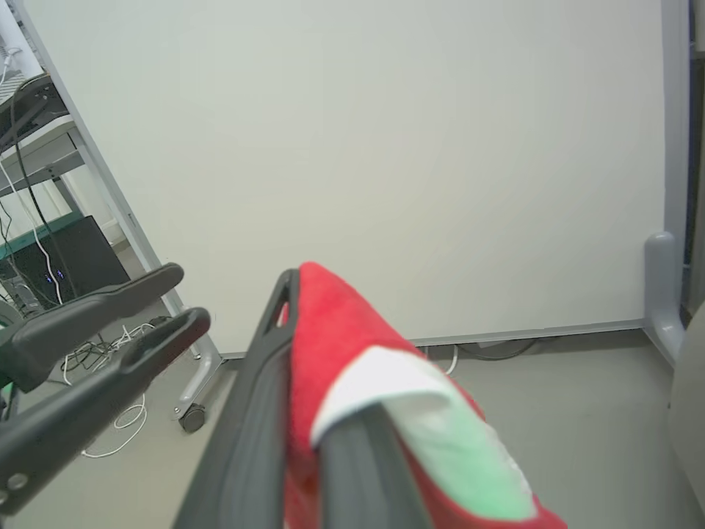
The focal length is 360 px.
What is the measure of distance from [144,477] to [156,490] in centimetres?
6.4

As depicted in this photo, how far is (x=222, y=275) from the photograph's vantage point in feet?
2.662

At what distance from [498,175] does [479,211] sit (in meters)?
0.063

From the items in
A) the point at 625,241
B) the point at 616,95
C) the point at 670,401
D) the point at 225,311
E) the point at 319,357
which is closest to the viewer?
the point at 319,357

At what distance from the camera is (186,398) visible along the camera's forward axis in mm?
833

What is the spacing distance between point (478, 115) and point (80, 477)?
116.3 cm

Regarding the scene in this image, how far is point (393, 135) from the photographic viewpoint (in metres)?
0.594

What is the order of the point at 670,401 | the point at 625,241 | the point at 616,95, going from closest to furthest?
the point at 670,401 < the point at 616,95 < the point at 625,241

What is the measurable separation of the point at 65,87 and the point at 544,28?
855 millimetres

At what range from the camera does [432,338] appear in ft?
2.561

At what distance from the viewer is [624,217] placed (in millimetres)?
596

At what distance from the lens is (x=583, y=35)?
0.490 m

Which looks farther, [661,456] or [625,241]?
[625,241]

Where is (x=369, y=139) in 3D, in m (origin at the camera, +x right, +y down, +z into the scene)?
(0.025, -0.207, 0.604)

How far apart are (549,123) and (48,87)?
42.06 inches

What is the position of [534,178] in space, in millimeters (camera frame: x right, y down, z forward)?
(280, -133, 590)

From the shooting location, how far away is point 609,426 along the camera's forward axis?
1.981ft

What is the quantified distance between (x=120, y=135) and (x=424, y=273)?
0.679 m

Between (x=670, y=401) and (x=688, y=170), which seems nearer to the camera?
(x=670, y=401)

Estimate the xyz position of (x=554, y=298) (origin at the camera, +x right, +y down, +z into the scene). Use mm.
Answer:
(359, 61, 686)

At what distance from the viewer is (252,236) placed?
742mm

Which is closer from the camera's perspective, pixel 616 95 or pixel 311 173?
pixel 616 95

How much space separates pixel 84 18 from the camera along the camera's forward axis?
57.7cm
